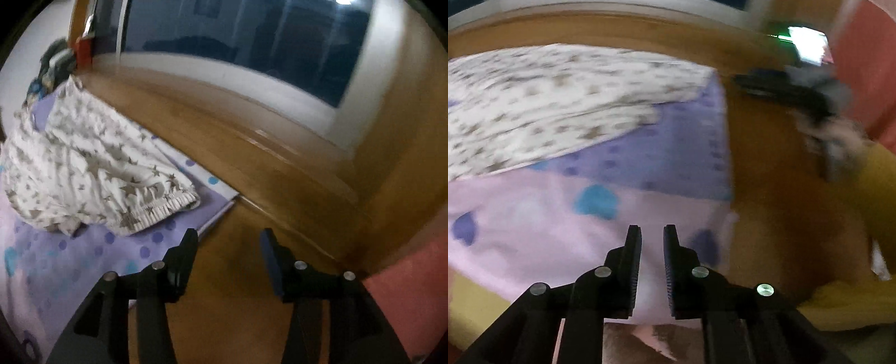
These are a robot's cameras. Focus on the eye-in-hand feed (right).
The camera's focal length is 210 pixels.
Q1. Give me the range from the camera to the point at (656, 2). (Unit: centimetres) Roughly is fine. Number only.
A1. 32

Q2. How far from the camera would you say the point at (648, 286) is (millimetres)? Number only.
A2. 170

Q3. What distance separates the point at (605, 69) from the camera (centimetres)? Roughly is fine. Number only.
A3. 27

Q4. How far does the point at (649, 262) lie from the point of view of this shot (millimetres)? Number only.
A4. 182

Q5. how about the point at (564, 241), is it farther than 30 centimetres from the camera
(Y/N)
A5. N.

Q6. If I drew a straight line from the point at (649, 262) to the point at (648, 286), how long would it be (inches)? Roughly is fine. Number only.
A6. 1

